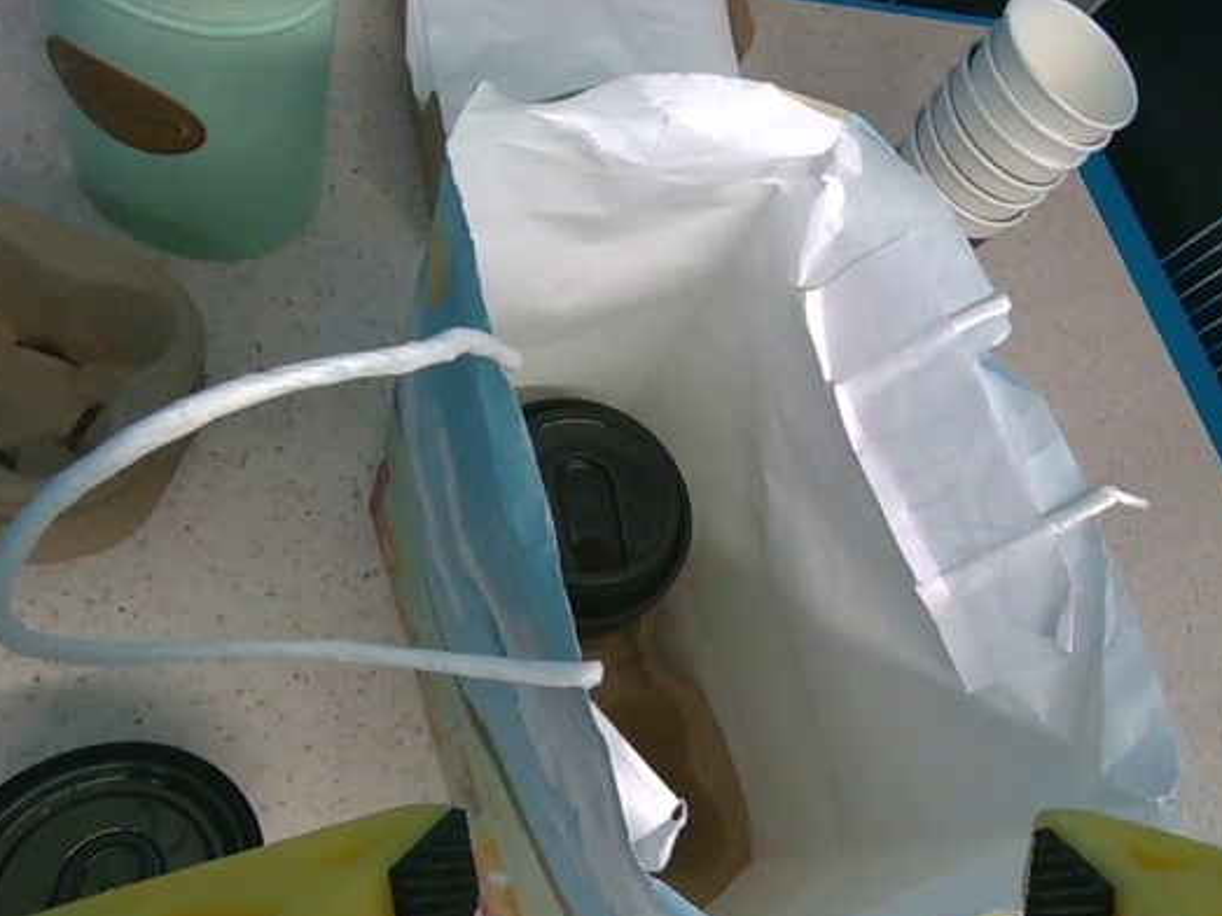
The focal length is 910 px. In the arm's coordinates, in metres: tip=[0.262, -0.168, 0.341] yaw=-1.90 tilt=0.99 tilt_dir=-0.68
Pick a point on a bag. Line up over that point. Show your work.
Bag: at (919, 428)
Spot straight below the gripper: (366, 913)
Gap right in the image ~ 0.104 m
Gap up in the image ~ 0.128 m
Image right, in the arm's axes = (cos(yaw), sin(yaw)) = (cos(-1.90), sin(-1.90)) = (-0.323, -0.946)
Image up, in the arm's axes = (-sin(yaw), cos(yaw)) = (0.946, -0.323)
Move = gap right * image right + gap up * image up = 0.104 * (-0.323, -0.946) + 0.128 * (0.946, -0.323) = (0.087, -0.140) m
New position = tip + move = (0.262, -0.168) + (0.087, -0.140) = (0.349, -0.308) m
Length of the move = sqrt(0.087**2 + (-0.140)**2) = 0.165 m
Lined up to begin with (within 0.02 m)? 0.165 >= 0.02, so no
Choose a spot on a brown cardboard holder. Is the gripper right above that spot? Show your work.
Brown cardboard holder: at (64, 405)
Spot straight below the gripper: (366, 913)
Gap right in the image ~ -0.140 m
Gap up in the image ~ 0.168 m
Image right, in the arm's axes = (cos(yaw), sin(yaw)) = (cos(-1.90), sin(-1.90)) = (-0.323, -0.946)
Image up, in the arm's axes = (-sin(yaw), cos(yaw)) = (0.946, -0.323)
Move = gap right * image right + gap up * image up = -0.140 * (-0.323, -0.946) + 0.168 * (0.946, -0.323) = (0.204, 0.078) m
New position = tip + move = (0.262, -0.168) + (0.204, 0.078) = (0.466, -0.090) m
Length of the move = sqrt(0.204**2 + 0.078**2) = 0.218 m
Lined up (within 0.02 m)? 0.218 >= 0.02, so no
